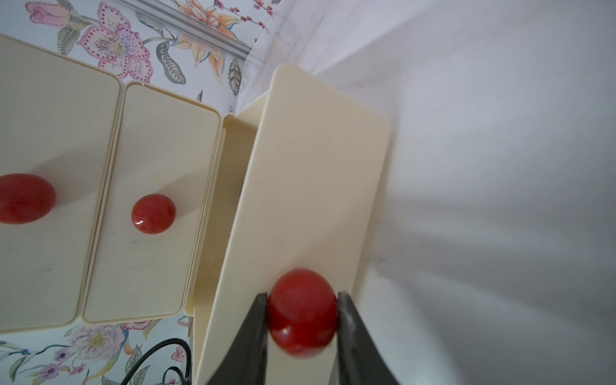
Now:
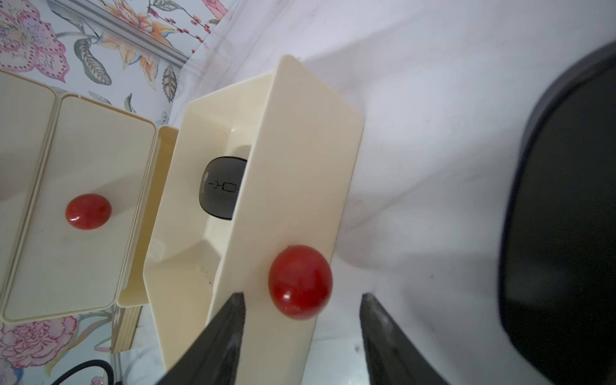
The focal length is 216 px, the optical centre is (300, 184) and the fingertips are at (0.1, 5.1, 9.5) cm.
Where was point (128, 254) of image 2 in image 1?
[193, 260]
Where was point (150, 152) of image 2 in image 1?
[215, 145]
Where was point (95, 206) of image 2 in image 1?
[158, 208]
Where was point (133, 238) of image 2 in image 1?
[198, 243]
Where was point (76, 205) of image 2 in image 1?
[140, 207]
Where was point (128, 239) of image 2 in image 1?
[193, 243]
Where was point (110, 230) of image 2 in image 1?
[175, 234]
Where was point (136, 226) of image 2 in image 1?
[201, 230]
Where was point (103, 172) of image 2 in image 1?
[169, 168]
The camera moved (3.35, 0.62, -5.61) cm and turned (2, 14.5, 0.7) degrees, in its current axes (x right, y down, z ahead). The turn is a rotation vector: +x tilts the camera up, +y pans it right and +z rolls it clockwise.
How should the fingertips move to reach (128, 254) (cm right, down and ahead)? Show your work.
In image 1: (193, 260)
Lens distortion: small
With the camera's turn undone = (193, 260) rotated by (-2, -14.5, -0.7) degrees = (112, 286)
Disparity in y = 286 - 254 = 32 px
Pixels from centre = 286 - 184 = 102 px
Depth = (focal length * move down - pixels from centre * move ahead) / disparity = (216 * 0.62 - 102 * (-5.61)) / 32 = (133.92 - (-572.22)) / 32 = 706.14 / 32 = 22.1 cm
Right of the camera ≈ -17.7 cm
Down from the camera ≈ 6.7 cm
Offset = (right, down, depth) - fingertips = (-17.7, 6.7, 22.1) - (0.1, 5.1, 9.5) = (-17.8, 1.6, 12.6) cm
Between the fingers? no
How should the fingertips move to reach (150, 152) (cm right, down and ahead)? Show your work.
In image 1: (215, 145)
Lens distortion: small
With the camera's turn undone = (215, 145) rotated by (-2, -14.5, -0.7) degrees = (143, 149)
Disparity in x = 143 - 150 = -7 px, too small to triangulate
Estimated depth ≈ 23.0 cm
Right of the camera ≈ -16.0 cm
Down from the camera ≈ -3.2 cm
Offset = (right, down, depth) - fingertips = (-16.0, -3.2, 23.0) - (0.1, 5.1, 9.5) = (-16.1, -8.3, 13.5) cm
Between the fingers? no
